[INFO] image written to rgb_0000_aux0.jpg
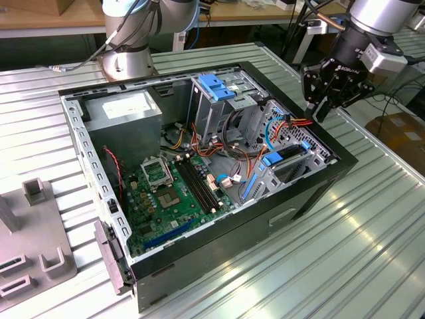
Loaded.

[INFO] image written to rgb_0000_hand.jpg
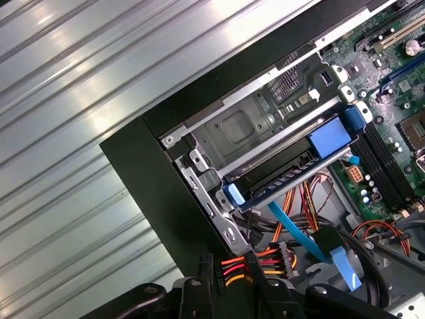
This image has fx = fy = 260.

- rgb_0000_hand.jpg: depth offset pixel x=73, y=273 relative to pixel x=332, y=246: 20.8 centimeters
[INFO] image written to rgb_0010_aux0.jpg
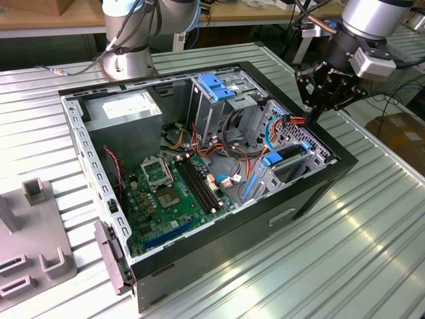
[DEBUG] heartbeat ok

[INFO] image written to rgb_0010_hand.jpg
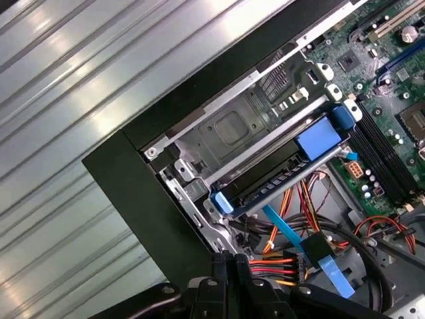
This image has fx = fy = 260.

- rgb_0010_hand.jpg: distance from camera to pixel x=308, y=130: 18.7 centimeters
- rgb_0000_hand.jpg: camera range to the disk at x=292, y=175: 20.6 centimeters
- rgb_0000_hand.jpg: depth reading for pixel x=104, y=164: 35.7 centimeters
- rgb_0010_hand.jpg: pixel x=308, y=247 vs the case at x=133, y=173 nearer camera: pixel x=308, y=247
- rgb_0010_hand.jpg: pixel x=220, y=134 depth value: 34.5 centimeters
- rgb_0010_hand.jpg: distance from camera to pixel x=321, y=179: 32.5 centimeters
